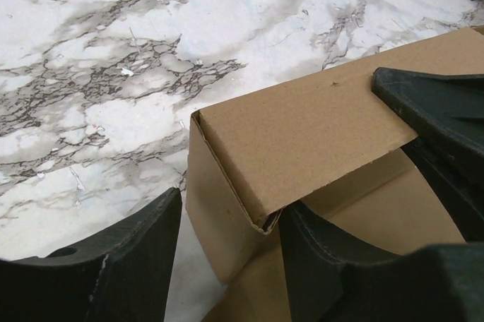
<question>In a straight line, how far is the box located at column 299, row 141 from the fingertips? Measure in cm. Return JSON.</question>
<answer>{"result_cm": 5.1}</answer>
